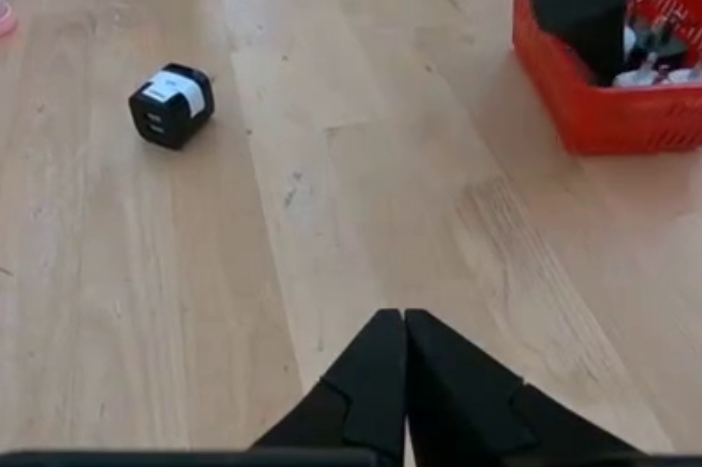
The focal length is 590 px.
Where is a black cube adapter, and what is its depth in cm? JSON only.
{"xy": [170, 103], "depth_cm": 32.5}
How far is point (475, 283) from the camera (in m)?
0.285
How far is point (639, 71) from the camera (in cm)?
34.6
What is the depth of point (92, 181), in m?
0.326
